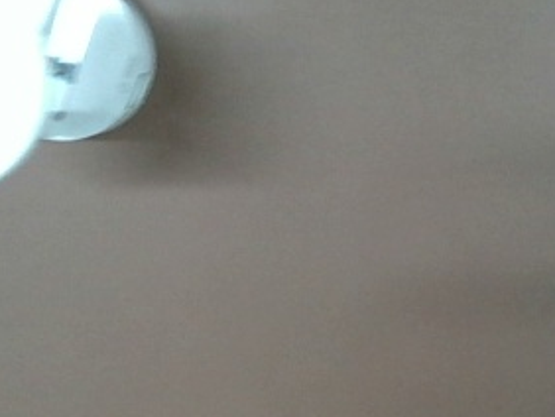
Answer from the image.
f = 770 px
**Question:** How far into the scene is the surface at [361, 115], counting from the camera, in inches? Digits only.
**Answer:** 22.7

**Question:** Compare the depth of the surface at [294, 75] and the surface at [4, 130]; which is closer to the camera?
**Answer:** surface at [4, 130]

**Question:** Say whether the surface at [378, 349] is located less than 38 in from the camera that shot this.
**Answer:** Yes.

**Question:** Taking depth into account, what's the distance between the surface at [103, 268] and the surface at [294, 75], in inches? Digits only.
**Answer:** 8.5

**Question:** Give the 3D distance separating the surface at [400, 32] and the surface at [361, 115]. Report lengths in inches. Digits only.
**Answer:** 2.6

